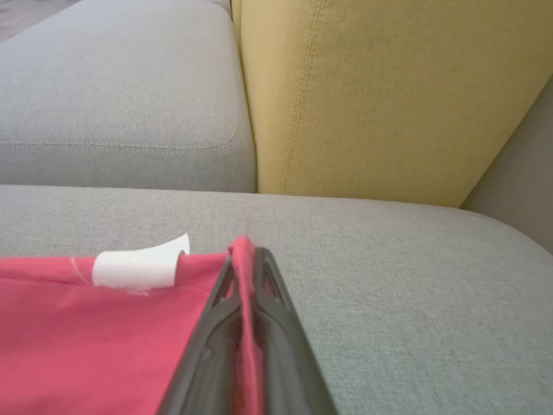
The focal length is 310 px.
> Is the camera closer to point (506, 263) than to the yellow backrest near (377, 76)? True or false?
true
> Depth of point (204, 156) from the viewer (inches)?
17.7 inches
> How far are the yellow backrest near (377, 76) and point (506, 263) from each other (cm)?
22.0 centimeters
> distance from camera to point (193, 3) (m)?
1.170 meters
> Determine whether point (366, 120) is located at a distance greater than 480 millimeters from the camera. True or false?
false
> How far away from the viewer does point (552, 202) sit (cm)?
39.6 centimeters
